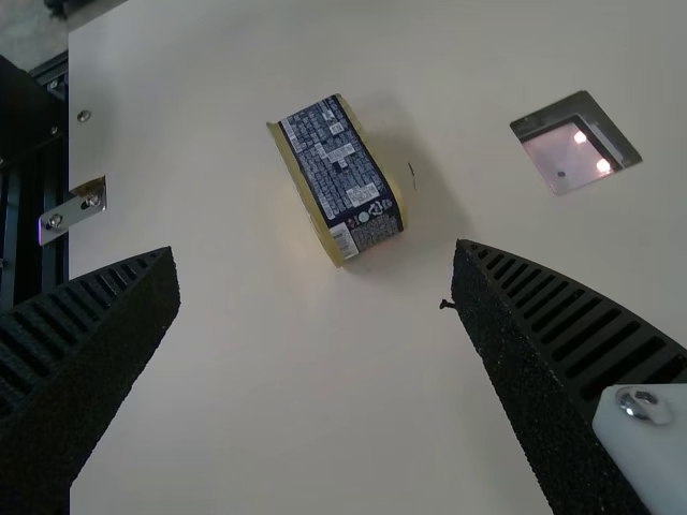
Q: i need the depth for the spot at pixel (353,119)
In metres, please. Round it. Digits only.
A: 0.26
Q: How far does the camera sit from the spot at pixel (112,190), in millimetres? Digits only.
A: 377
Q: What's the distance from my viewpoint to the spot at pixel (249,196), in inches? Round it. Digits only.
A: 13
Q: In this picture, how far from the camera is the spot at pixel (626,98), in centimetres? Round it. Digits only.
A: 26
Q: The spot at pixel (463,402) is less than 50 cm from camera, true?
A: Yes
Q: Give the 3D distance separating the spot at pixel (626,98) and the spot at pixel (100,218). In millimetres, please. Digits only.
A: 410
